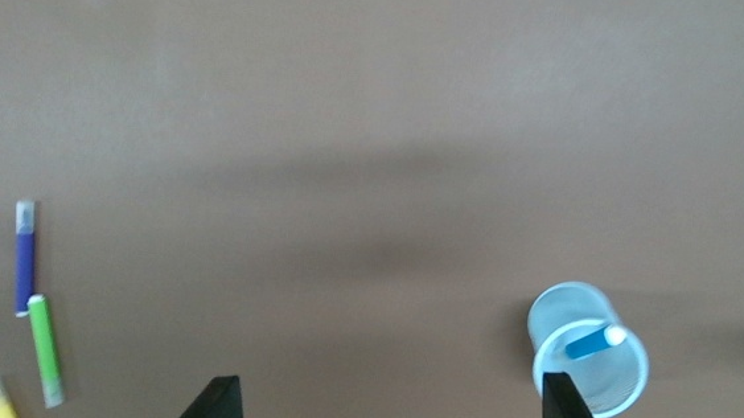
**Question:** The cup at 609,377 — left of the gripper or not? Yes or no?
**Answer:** No

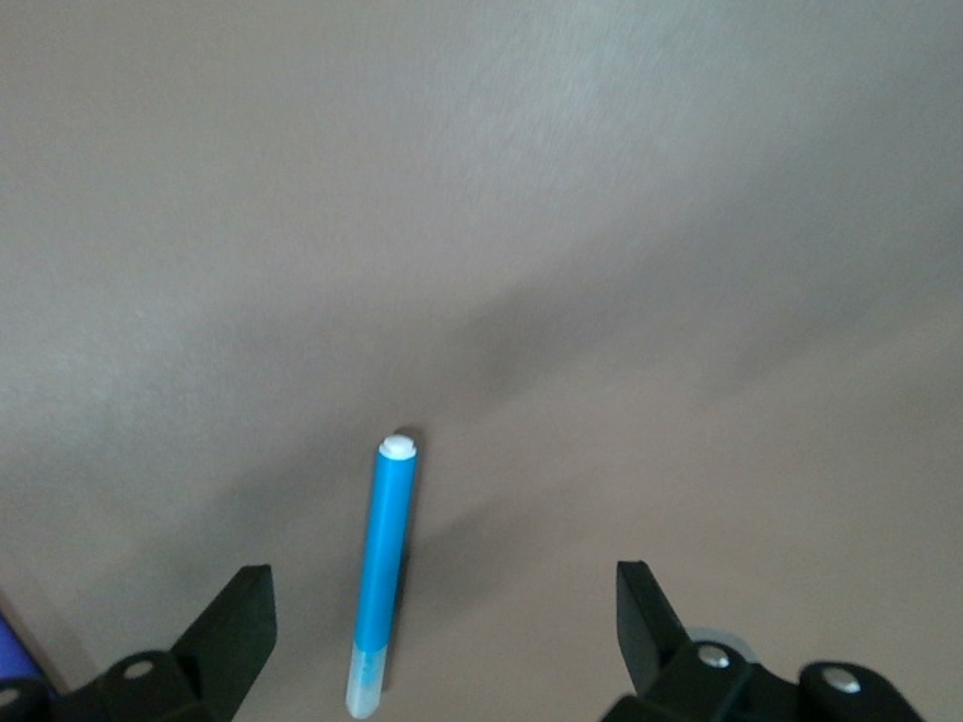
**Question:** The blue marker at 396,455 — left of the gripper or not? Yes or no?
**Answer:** Yes

